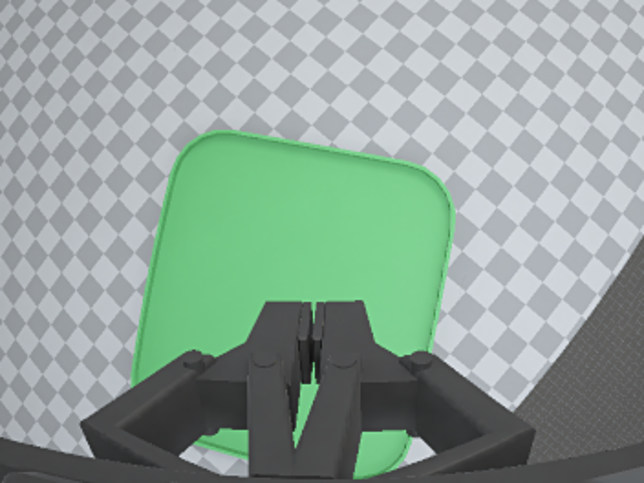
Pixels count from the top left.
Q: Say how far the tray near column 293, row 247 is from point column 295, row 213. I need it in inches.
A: 1.1 in
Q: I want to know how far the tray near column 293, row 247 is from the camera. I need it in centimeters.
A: 39.4 cm
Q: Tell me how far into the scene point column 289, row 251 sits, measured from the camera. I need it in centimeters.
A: 39.4 cm
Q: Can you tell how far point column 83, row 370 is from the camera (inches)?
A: 16.2 in
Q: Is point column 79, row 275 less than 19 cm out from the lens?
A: No
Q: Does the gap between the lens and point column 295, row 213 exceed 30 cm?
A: Yes
